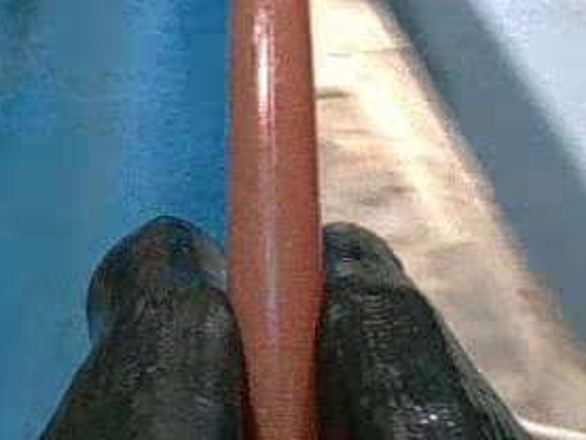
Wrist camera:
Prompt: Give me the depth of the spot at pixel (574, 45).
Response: 13.9 inches.

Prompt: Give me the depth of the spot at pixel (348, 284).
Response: 3.1 inches.

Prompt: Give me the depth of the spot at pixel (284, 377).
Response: 2.9 inches.

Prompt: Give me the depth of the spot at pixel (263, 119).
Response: 3.6 inches.

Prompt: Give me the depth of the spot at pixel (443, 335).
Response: 2.9 inches.

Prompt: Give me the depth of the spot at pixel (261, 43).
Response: 3.8 inches.

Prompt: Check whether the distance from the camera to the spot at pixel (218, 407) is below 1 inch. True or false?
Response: False.

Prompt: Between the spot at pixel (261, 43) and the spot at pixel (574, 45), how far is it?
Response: 11.2 inches.

